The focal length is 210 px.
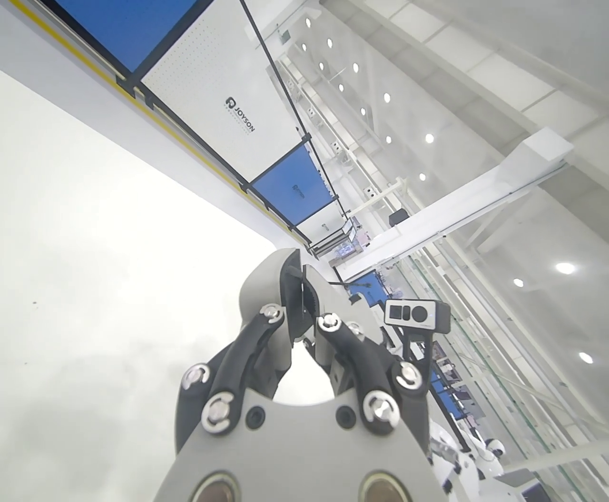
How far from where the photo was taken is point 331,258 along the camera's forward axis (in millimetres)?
4060

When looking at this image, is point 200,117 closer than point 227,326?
No

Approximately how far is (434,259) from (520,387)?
2.59 metres

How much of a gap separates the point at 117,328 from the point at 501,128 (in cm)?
443.6

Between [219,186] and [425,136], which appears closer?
[219,186]

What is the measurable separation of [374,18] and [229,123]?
4.26m

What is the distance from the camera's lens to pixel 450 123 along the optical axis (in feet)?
11.05

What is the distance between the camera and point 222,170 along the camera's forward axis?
1930mm

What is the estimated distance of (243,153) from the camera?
184.5cm

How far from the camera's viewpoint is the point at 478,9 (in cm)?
272.9

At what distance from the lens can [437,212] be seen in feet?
10.18

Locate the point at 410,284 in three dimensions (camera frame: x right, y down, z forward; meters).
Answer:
(2.416, 0.634, 4.448)

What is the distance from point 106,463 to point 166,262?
0.714 ft

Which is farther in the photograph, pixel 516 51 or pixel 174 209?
pixel 516 51

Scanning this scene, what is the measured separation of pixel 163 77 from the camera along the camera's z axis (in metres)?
1.30

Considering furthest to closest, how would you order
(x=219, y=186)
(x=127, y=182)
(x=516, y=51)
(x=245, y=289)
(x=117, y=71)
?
(x=516, y=51) > (x=219, y=186) > (x=117, y=71) > (x=127, y=182) > (x=245, y=289)

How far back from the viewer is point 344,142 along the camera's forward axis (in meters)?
4.94

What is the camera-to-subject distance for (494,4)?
101.99 inches

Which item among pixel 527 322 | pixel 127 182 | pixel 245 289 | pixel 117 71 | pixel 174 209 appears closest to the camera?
pixel 245 289

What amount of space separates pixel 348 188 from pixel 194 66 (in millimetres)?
3904

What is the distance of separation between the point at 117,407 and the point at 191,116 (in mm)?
1830

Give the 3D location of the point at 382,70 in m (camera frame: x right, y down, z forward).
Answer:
(1.623, -3.438, 3.952)

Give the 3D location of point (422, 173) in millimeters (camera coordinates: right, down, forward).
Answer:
(2499, -1609, 4184)
